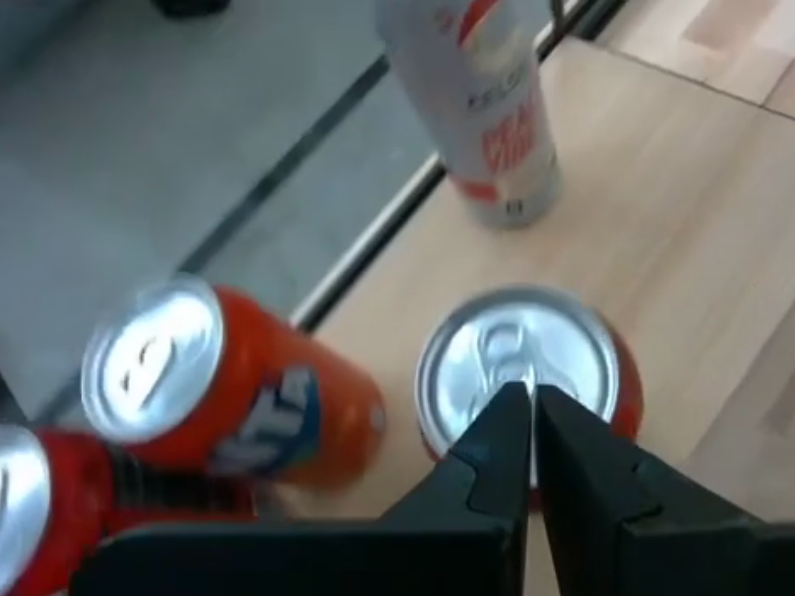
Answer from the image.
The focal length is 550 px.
**If this image were mirrored top-to-bottom, would the orange-red can at pixel <221, 396> then be to the right or left of the placed red can at pixel <46, 491>?**
right

**In a 1x2 grid whose cells are indexed by increasing x, which cell contains the placed red can at pixel <46, 491>, column 0 or column 1?**
column 0

**A graduated filter darkens the photo progressively toward its bottom edge. Which of the orange-red can at pixel <221, 396> or the placed red can at pixel <46, 491> gets darkened more?**
the placed red can

